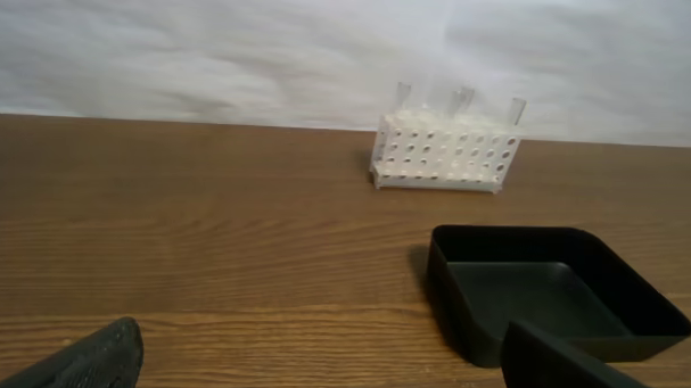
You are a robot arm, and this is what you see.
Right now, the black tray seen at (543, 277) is 362mm from the gripper tips.
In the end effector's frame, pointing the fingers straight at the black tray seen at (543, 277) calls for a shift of 223mm right and 157mm down.
